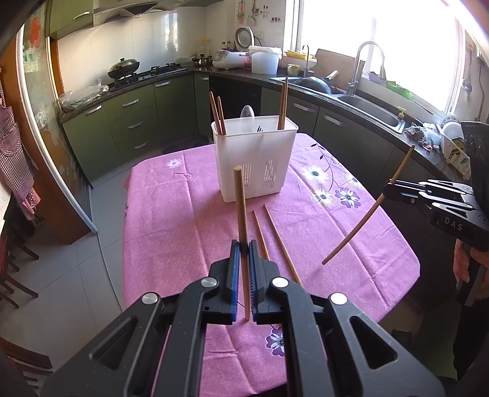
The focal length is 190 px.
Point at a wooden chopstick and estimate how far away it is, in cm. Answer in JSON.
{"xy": [281, 242], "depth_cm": 32.6}
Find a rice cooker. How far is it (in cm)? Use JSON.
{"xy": [225, 60], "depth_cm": 117.5}
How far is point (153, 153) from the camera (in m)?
1.720
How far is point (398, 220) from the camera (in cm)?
66.8
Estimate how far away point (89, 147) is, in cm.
118.1
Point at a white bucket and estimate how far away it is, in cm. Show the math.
Pixel: (263, 153)
Endpoints: (216, 162), (291, 152)
Size in the image = sqrt((291 - 216)^2 + (162 - 152)^2) = 76 px
Physical size ≈ 13.6 cm
Depth = focal length * physical size / size in the image = 190 * 13.6 / 76 = 34.0 cm
